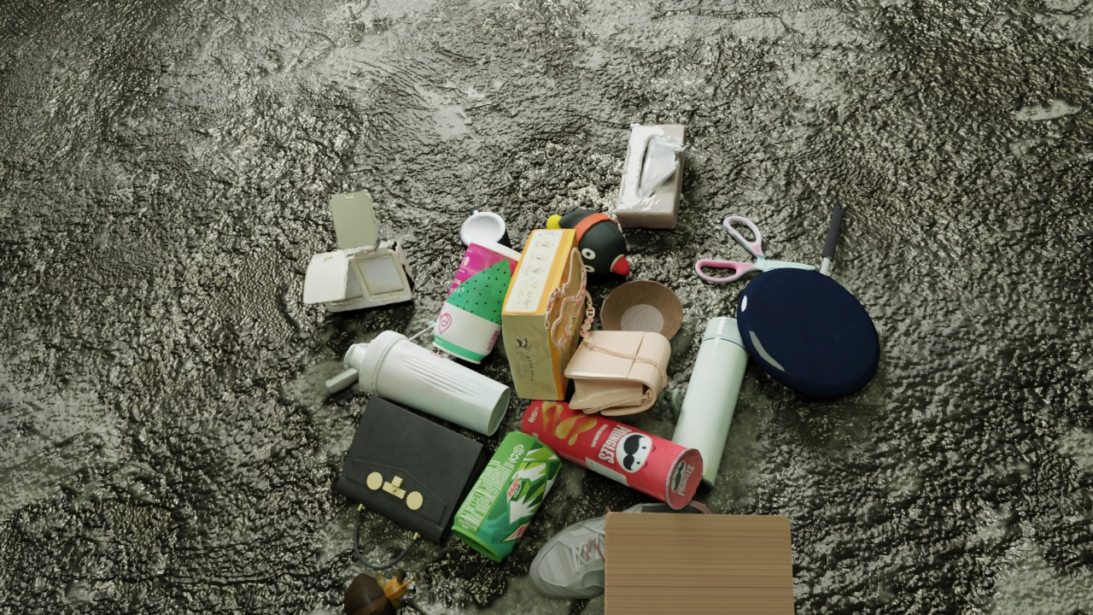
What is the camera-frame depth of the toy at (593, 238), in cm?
115.9
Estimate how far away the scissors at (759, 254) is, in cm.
115.9
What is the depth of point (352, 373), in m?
1.144
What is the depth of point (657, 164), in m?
1.282
